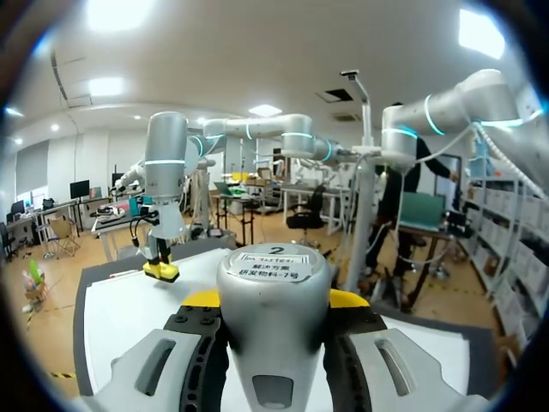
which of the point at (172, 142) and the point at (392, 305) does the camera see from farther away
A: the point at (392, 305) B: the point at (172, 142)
A
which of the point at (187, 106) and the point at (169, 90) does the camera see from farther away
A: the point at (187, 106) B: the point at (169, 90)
A
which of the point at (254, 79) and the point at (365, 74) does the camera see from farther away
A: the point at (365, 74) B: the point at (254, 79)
B
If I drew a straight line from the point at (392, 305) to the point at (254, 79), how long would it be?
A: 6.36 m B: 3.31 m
B
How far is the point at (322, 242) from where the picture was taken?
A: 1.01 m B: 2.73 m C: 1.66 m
B
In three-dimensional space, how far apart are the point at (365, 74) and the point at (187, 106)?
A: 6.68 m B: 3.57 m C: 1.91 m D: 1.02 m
B
